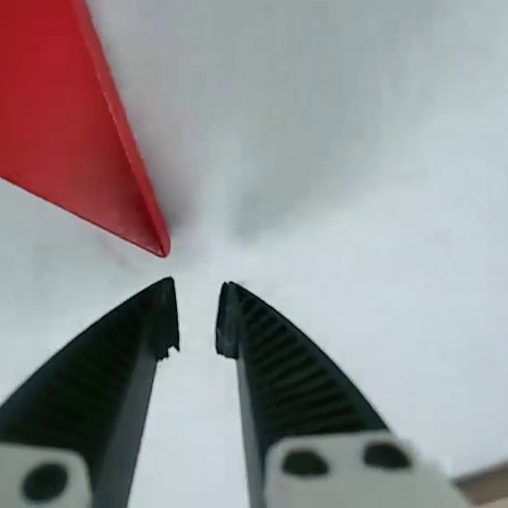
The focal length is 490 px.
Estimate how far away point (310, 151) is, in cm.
13.6
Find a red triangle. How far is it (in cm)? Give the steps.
Pixel: (22, 105)
Endpoints: (23, 188), (98, 36)
Apparent span = sqrt((98 - 23)^2 + (188 - 36)^2) = 169 px
Physical span: about 4.5 cm
Distance = focal length * physical span / apparent span = 490 * 4.5 / 169 = 13.0 cm
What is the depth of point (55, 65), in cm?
12.1
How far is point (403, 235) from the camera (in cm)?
14.6
